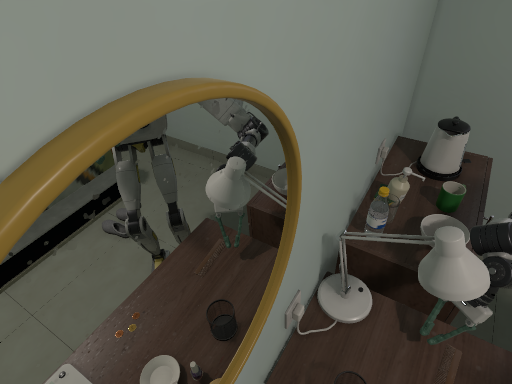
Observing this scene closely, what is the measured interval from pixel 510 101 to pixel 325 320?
138.2cm

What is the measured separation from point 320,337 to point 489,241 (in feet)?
1.69

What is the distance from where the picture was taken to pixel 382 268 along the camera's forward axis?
3.757 feet

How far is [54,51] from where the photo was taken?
19.2cm

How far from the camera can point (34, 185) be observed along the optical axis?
18.2cm

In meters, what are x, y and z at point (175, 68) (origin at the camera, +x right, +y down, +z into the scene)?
(-0.068, -0.104, 0.276)

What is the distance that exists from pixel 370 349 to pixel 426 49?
1411mm

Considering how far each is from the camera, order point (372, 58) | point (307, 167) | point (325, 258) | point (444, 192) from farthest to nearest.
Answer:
point (444, 192), point (325, 258), point (372, 58), point (307, 167)

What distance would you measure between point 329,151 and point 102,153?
60.2cm

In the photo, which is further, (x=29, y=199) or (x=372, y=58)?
(x=372, y=58)

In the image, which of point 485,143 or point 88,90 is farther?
point 485,143

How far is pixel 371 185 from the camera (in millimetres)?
1398

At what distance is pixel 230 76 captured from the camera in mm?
344

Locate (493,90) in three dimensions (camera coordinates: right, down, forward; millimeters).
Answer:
(1120, -479, 1544)

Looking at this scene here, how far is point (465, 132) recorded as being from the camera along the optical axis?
127.1 centimetres

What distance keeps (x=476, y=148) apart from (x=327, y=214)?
4.254 ft

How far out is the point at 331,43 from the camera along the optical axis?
0.55 m

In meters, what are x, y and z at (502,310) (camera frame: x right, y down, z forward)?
(1.336, 0.642, 1.773)

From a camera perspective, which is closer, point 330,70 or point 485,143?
point 330,70

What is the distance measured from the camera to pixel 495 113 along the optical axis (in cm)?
159.5

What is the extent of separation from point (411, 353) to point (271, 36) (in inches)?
36.50

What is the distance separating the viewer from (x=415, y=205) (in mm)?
1293

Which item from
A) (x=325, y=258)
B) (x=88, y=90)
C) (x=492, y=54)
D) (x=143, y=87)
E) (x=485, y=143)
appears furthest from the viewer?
(x=485, y=143)
